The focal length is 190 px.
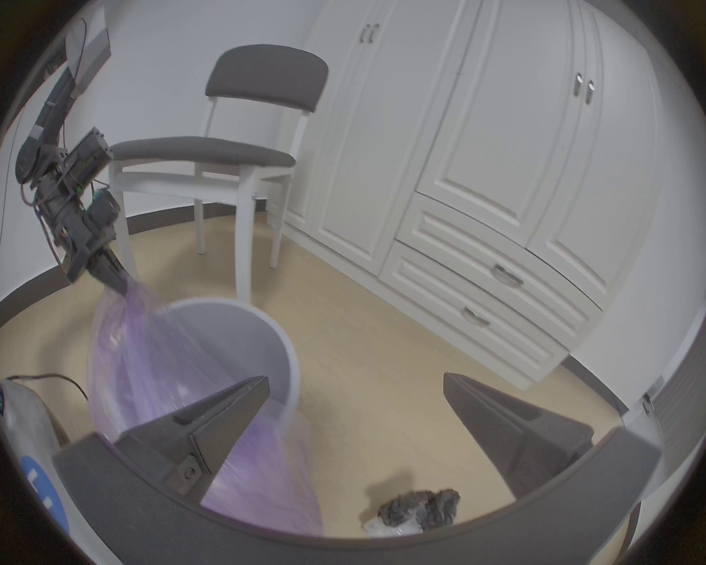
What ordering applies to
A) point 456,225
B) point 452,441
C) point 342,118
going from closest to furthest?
point 452,441 → point 456,225 → point 342,118

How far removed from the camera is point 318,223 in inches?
33.97

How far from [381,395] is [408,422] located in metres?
0.096

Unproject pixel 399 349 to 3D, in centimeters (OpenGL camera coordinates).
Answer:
(15.6, -22.2, -60.5)

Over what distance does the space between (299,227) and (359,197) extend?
0.379 m

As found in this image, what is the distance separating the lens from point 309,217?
0.882 meters

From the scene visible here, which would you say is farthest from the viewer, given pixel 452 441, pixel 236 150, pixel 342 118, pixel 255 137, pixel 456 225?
pixel 255 137

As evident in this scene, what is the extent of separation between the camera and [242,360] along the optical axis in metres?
0.262

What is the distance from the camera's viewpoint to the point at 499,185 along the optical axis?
0.444 meters

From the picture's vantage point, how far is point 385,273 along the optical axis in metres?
0.759

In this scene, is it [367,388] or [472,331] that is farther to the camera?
[472,331]

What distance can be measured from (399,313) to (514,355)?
48.8 centimetres

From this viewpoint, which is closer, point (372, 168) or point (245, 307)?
point (245, 307)

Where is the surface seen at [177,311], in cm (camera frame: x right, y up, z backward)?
(-24.5, -3.9, -20.6)

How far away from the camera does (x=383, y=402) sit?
434mm

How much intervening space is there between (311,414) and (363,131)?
90.0 cm

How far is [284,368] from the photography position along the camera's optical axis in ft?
0.713

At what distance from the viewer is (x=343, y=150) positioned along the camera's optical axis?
2.204 feet

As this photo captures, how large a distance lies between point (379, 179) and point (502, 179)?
1.351 ft

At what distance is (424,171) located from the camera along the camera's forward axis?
1.805 ft

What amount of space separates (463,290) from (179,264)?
1057 mm

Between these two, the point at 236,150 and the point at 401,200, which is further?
the point at 401,200

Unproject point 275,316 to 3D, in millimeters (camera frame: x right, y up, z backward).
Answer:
(-239, -104, -563)
